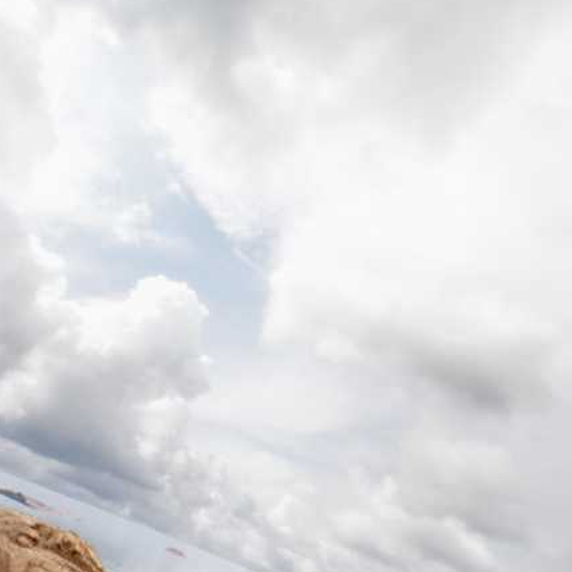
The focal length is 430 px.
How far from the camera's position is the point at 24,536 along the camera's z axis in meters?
11.9

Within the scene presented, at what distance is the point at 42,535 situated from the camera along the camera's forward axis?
12.5 m

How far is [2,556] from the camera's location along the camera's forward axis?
9170 millimetres

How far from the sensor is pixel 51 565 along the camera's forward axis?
10.0m

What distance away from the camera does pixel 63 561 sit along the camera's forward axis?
1174 cm

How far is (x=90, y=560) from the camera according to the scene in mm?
12727
